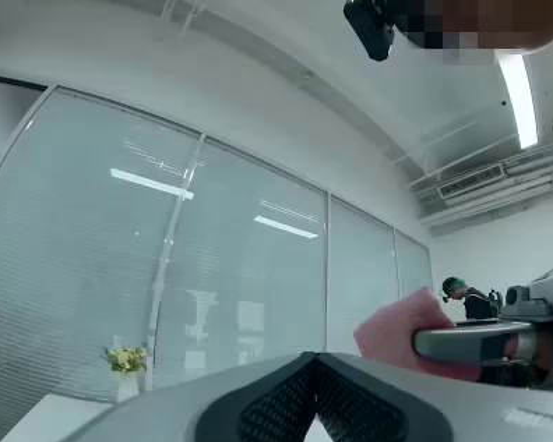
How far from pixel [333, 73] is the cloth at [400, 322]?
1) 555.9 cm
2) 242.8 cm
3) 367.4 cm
2) 242.8 cm

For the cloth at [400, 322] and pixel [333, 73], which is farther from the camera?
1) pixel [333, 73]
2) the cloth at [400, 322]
1) pixel [333, 73]

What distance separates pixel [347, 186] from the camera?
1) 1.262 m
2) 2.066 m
2) 2.066 m

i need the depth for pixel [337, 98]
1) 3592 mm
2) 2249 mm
2) 2249 mm

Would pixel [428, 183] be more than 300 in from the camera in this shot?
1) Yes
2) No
2) No

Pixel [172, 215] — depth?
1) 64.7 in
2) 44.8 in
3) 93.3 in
2) 44.8 in

